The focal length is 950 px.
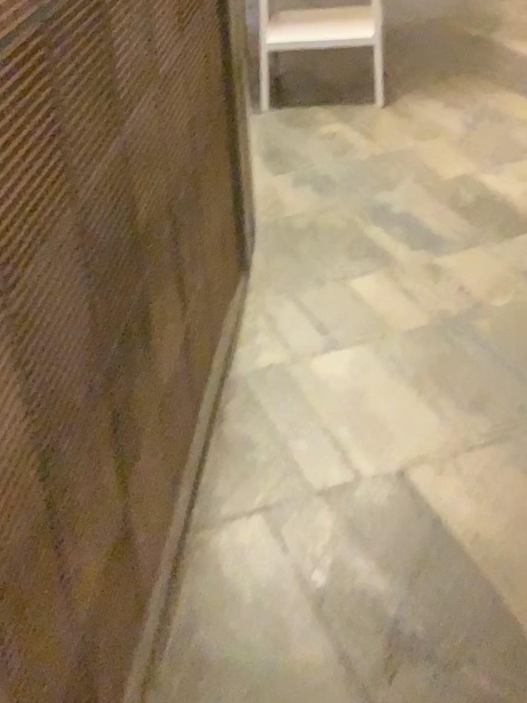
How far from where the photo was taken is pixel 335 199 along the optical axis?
3101 millimetres

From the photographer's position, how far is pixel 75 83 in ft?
4.04

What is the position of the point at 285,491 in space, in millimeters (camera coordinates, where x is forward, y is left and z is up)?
(1968, -44, -283)

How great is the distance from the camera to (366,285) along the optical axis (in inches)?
104

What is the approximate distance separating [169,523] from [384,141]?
6.86 ft

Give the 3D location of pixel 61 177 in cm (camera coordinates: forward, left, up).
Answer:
(117, 25, 22)

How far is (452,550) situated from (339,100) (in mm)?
2533

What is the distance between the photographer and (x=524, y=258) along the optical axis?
2.72m

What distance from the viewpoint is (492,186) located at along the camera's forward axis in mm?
3123

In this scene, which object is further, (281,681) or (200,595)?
(200,595)

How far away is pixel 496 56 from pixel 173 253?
9.47ft

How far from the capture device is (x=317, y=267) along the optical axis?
8.97 feet

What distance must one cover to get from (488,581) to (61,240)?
1014 millimetres

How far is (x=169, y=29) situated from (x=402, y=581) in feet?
3.69

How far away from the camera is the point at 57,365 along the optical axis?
1.18 meters

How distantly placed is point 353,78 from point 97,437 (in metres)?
3.09

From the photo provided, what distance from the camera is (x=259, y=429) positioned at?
2135mm

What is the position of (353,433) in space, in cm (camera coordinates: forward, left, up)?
(212, -19, -18)

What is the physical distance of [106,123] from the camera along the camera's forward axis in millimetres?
1395
